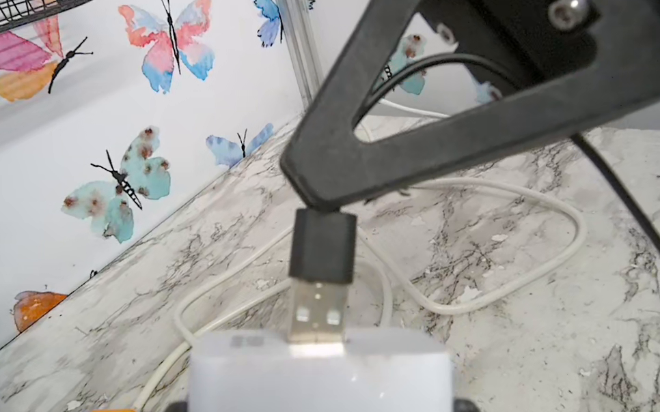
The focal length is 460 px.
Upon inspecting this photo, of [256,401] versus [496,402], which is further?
[496,402]

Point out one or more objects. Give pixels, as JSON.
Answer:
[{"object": "black plug", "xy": [322, 247]}]

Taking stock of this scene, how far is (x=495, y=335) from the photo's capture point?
349 mm

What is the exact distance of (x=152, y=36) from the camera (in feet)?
1.894

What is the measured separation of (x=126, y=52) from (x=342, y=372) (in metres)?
0.580

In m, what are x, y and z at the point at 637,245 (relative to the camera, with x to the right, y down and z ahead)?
(0.248, 0.028, 0.390)

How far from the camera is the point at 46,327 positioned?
45.9 cm

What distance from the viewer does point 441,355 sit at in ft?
0.267

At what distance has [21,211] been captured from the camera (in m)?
0.486

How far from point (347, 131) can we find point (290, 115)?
2.413ft

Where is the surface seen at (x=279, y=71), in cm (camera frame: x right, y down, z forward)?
(-8.7, -21.9, 77.0)

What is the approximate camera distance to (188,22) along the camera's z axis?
0.616 metres

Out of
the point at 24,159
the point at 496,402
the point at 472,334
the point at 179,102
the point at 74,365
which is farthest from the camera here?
the point at 179,102

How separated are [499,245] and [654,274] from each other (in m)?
0.111

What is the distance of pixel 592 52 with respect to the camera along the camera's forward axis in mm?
78

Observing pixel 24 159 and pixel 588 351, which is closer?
pixel 588 351

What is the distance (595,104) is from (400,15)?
0.035 meters

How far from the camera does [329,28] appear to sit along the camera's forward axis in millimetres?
728
